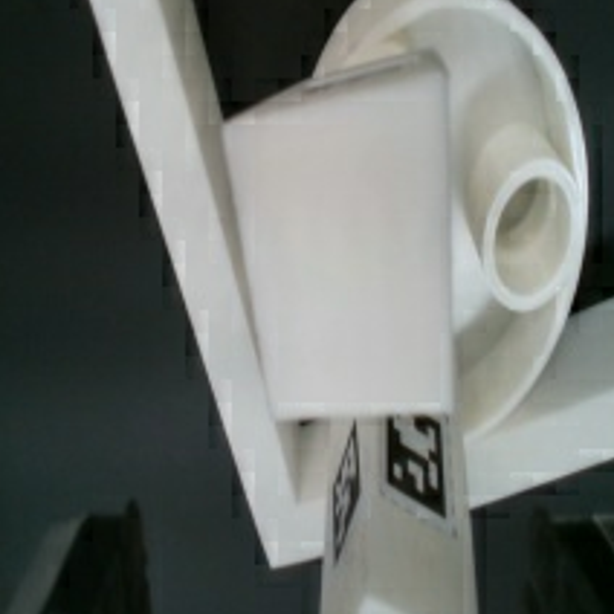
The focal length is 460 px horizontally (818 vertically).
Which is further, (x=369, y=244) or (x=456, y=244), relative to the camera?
(x=456, y=244)

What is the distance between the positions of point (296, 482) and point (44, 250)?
124 mm

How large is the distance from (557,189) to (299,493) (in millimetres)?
121

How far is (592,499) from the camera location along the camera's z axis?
232 millimetres

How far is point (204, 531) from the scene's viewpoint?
25.1 centimetres

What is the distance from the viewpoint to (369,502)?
134mm

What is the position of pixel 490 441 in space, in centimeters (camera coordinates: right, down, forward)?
(7.3, 3.0, 18.4)

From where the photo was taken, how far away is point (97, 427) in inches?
9.09

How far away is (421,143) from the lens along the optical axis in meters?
0.069

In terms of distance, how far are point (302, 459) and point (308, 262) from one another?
14.1 cm

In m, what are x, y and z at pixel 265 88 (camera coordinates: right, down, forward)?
(-0.016, -0.047, 0.176)

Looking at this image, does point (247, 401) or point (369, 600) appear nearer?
point (369, 600)

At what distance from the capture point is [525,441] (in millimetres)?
182

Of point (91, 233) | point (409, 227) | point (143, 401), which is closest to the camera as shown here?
point (409, 227)

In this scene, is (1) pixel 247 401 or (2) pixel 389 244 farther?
(1) pixel 247 401

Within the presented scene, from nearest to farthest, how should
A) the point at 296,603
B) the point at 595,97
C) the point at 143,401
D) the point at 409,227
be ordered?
the point at 409,227 → the point at 595,97 → the point at 143,401 → the point at 296,603

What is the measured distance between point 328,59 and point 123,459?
160 mm

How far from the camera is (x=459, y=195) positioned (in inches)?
6.93

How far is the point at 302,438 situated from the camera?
220 mm

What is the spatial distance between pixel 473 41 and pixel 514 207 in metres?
0.043

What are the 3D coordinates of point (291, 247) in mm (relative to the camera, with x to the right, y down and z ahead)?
(-3, -6, 78)

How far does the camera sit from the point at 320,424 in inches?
8.67

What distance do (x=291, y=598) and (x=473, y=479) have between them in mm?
122
